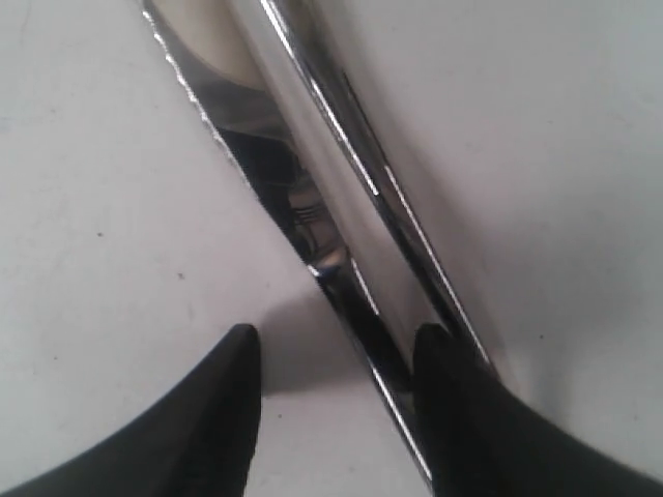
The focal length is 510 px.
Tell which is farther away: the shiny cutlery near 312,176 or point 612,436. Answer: point 612,436
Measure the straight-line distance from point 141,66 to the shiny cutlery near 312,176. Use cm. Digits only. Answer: 4.5
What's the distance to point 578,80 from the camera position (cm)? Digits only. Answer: 13.5
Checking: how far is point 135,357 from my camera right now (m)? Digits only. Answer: 0.120
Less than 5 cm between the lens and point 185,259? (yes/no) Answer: No.
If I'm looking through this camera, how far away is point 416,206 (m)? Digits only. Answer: 0.130
